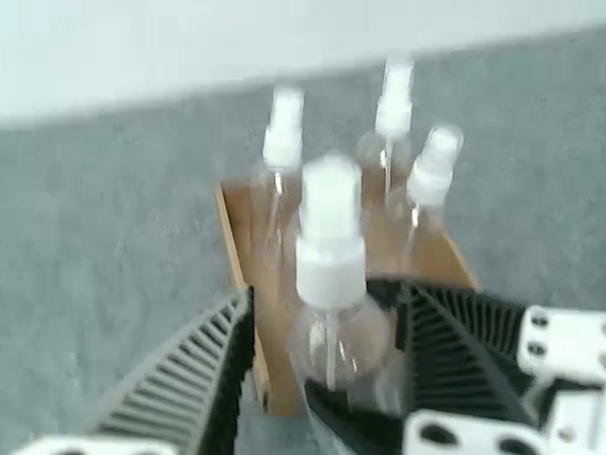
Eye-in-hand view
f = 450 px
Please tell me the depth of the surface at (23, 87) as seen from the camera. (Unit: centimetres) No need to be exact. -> Approximately 45 centimetres
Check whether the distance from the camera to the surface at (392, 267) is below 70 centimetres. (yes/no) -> Yes
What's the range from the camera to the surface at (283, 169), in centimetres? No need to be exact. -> Approximately 29 centimetres
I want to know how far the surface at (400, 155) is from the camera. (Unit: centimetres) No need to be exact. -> Approximately 33 centimetres
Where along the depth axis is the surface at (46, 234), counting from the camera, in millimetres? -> Approximately 386 millimetres
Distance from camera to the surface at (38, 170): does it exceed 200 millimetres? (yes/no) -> Yes
